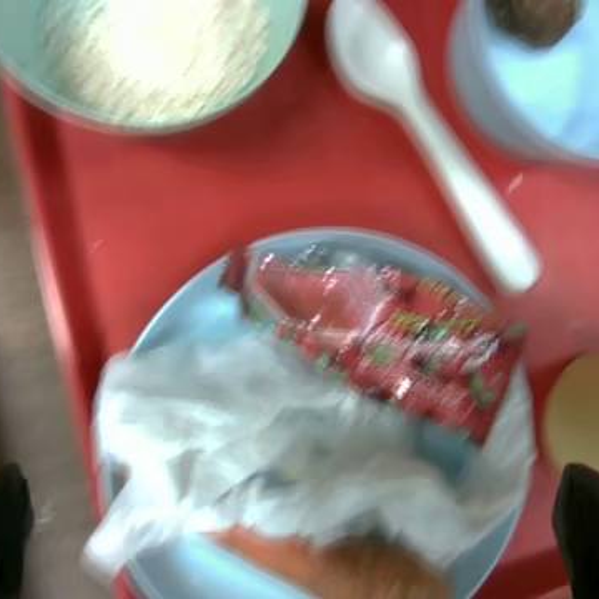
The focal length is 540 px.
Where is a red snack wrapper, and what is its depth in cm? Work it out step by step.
Location: (386, 326)
Endpoints: (245, 272), (508, 382)
Span in the image = sqrt((508 - 245)^2 + (382 - 272)^2) = 285 px
Actual span ≈ 12.1 cm
Depth = focal length * actual span / span in the image = 540 * 12.1 / 285 = 22.9 cm
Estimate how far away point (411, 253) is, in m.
0.231
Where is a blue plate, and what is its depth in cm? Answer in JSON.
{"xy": [190, 571], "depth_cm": 22.9}
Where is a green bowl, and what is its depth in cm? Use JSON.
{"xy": [5, 44], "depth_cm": 18.4}
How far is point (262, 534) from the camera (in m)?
0.202
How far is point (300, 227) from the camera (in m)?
0.245
